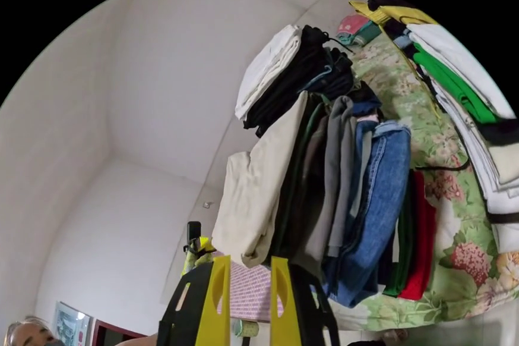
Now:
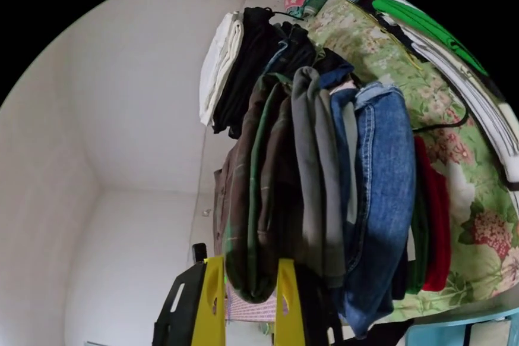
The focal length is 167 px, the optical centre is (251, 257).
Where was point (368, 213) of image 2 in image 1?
[367, 210]
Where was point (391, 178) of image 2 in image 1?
[388, 187]
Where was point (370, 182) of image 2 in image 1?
[372, 189]
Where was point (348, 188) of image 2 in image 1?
[356, 190]
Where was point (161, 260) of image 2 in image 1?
[152, 239]
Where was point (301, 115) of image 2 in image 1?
[334, 131]
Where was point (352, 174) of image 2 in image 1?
[360, 181]
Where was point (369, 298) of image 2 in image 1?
[360, 271]
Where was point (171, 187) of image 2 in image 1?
[179, 171]
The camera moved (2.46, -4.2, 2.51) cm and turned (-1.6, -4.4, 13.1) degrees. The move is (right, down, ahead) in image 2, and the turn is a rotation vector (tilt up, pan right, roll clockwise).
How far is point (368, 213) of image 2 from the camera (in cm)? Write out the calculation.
Match in image 1: (367, 210)
Lens distortion: too large to triangulate
Estimated depth ~ 9.9 cm
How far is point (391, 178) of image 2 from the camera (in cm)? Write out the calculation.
Match in image 1: (388, 187)
Lens distortion: too large to triangulate
Estimated depth ~ 7.7 cm
